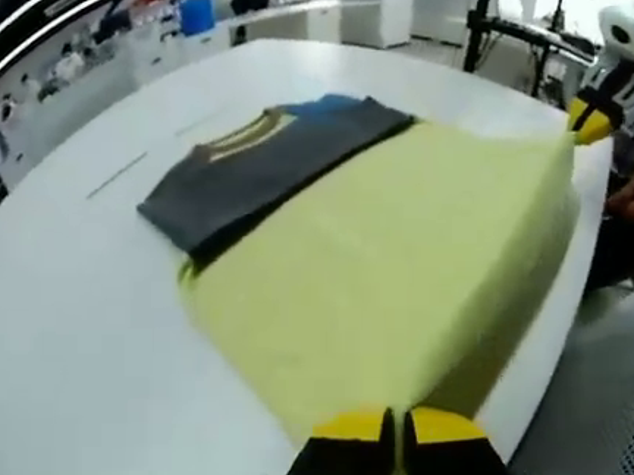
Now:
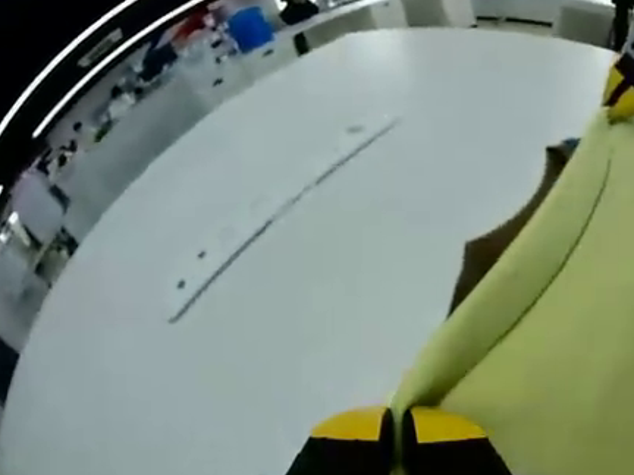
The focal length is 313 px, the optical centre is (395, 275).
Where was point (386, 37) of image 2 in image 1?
[277, 47]
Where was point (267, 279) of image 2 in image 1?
[135, 174]
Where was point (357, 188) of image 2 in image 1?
[188, 137]
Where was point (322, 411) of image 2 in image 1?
[133, 214]
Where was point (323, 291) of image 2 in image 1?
[153, 176]
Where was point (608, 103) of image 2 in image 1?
moved
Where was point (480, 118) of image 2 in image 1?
[270, 104]
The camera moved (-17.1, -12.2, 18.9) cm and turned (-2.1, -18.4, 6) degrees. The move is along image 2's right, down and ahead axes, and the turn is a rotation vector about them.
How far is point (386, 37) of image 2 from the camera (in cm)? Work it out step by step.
Same point in image 1: (277, 47)
Lens distortion: too large to triangulate
Estimated depth ≈ 58.8 cm
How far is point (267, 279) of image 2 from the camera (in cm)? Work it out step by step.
Same point in image 1: (135, 174)
Lens distortion: too large to triangulate
Estimated depth ≈ 20.7 cm
